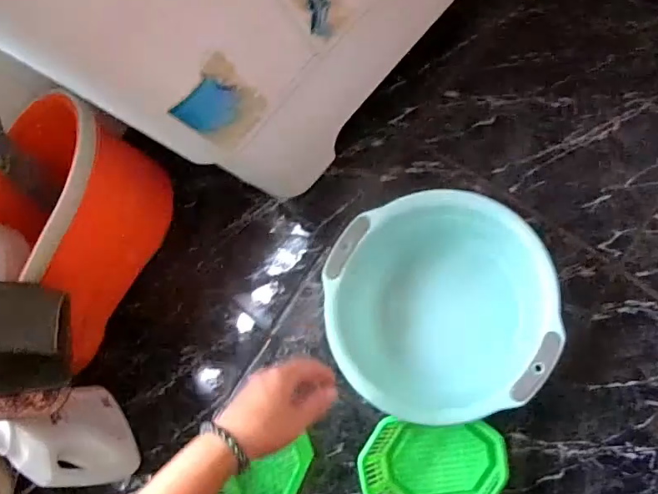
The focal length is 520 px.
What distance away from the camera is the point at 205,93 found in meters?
0.476

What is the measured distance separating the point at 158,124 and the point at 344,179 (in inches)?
13.05

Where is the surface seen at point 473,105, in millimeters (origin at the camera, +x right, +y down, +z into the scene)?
(196, -205, 691)

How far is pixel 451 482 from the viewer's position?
57.0 cm

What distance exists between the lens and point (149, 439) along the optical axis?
0.772 meters

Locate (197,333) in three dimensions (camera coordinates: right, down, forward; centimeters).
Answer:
(-20.7, 13.0, 78.3)

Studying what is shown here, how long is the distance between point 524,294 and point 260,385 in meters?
0.287

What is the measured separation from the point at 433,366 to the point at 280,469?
11.41 inches

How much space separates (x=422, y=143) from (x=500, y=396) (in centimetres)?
37.0

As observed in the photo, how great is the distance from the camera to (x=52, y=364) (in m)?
0.649

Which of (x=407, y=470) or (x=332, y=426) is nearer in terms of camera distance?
(x=407, y=470)

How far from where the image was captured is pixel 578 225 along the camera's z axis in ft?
1.951

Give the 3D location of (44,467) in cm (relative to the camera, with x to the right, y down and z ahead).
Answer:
(-41.0, 28.1, 58.9)

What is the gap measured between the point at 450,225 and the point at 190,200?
452 millimetres

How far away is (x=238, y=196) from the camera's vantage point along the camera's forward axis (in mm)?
811

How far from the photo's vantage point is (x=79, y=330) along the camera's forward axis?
74.4 cm

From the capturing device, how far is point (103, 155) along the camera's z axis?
2.295 ft

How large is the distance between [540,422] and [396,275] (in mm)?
252

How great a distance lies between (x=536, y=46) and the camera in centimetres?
68.6
